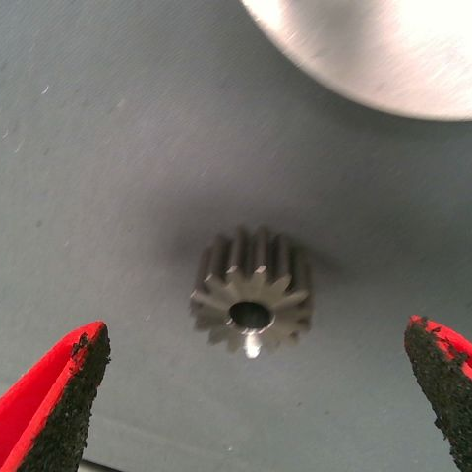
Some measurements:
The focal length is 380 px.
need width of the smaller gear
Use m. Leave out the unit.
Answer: 0.039
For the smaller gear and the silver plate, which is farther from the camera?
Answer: smaller gear
